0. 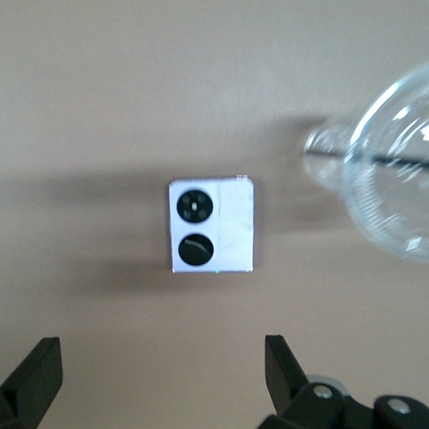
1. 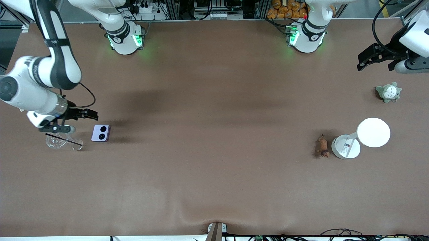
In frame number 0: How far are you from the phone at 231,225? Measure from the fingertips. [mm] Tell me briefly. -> Roughly 162 mm.
